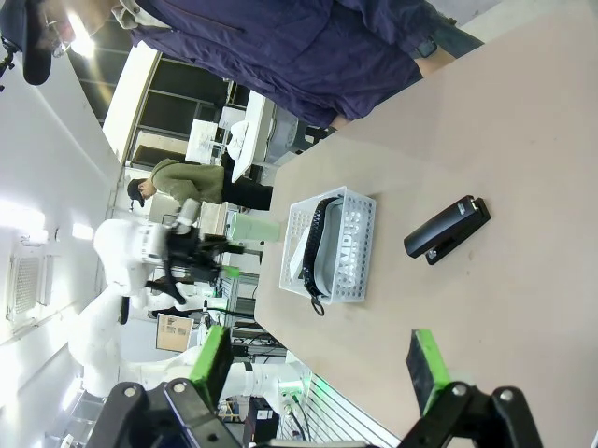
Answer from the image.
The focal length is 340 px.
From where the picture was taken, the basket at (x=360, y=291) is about 62 cm away.
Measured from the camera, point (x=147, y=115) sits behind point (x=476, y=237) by 456 cm.
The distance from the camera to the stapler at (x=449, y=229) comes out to 38 cm.
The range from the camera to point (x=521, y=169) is 34 cm.
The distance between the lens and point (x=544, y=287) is 29 cm.
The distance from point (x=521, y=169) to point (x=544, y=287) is 14 cm.
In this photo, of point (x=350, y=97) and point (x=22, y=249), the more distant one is point (x=22, y=249).
